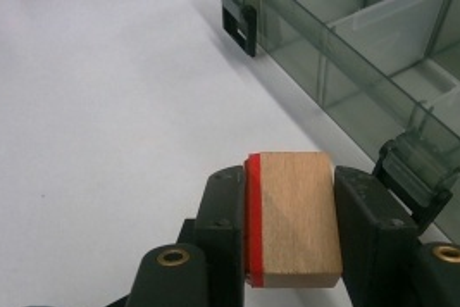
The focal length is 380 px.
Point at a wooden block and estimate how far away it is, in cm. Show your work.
Location: (292, 238)
Opposite edges: (294, 154), (294, 287)
Span in the image = 287 - 154 = 133 px
Physical span ≈ 3.5 cm
Distance = focal length × physical span / span in the image = 380 × 3.5 / 133 = 10.0 cm
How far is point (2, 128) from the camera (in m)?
0.174
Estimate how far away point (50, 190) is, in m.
0.155
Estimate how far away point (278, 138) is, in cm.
16.2
